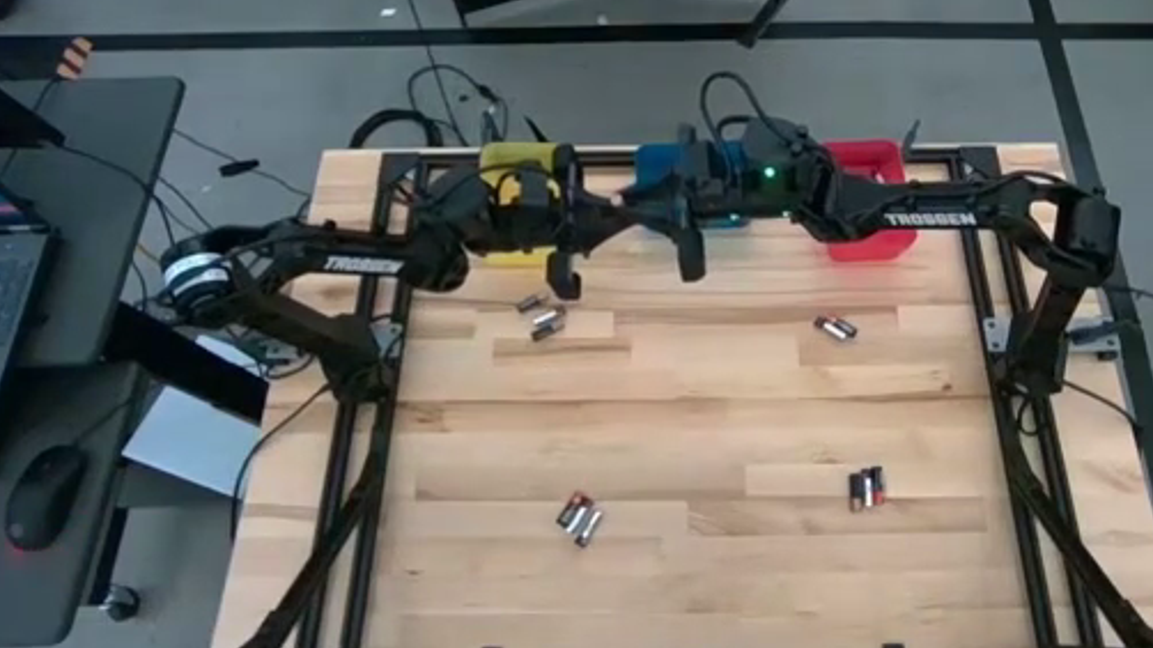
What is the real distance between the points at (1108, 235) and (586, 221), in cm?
53.9
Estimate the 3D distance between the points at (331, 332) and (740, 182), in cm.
51.4
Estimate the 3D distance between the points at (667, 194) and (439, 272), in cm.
27.9
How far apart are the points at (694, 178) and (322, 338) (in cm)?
47.5
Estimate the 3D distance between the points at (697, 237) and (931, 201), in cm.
24.4
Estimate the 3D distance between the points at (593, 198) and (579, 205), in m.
0.020
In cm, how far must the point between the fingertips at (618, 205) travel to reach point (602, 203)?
2.3
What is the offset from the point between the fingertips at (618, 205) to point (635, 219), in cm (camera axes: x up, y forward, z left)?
-1.7, -1.1, -1.9
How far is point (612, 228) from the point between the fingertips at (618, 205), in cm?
2.9
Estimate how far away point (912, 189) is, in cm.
76.1
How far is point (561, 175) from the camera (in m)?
0.887
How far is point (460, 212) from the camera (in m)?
0.784
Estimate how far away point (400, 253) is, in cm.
80.9
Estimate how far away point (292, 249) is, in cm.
70.4
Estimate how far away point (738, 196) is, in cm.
80.7
